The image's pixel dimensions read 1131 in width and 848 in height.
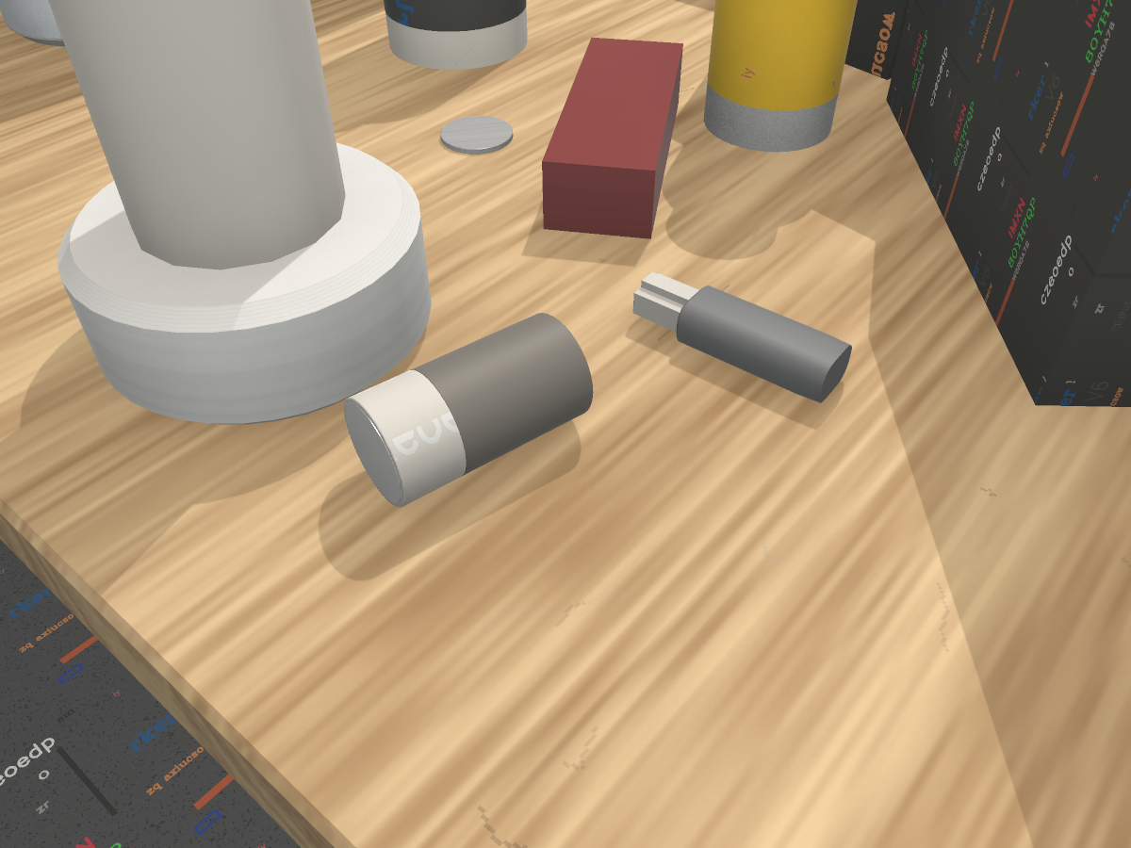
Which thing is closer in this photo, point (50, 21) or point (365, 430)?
point (365, 430)

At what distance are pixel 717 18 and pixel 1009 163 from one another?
0.114m

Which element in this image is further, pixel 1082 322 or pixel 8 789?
pixel 8 789

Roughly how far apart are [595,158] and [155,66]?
12.9cm

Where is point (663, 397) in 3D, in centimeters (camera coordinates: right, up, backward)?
(2.4, 0.7, -23.5)

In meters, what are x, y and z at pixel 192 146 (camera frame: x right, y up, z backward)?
(-0.076, 0.057, -0.194)

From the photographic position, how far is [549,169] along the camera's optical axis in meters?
0.277

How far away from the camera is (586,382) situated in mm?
214

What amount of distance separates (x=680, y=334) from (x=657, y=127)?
8.2cm

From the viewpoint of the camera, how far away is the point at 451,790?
0.162 metres

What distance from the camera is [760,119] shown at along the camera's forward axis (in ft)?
1.049

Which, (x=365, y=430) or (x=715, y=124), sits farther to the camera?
(x=715, y=124)

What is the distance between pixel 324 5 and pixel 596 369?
11.07 inches

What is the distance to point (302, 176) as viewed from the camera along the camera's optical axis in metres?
0.211

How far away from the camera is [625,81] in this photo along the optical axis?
31.5cm

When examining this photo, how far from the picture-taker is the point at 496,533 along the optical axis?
0.667ft

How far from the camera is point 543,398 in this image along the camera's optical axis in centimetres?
20.8
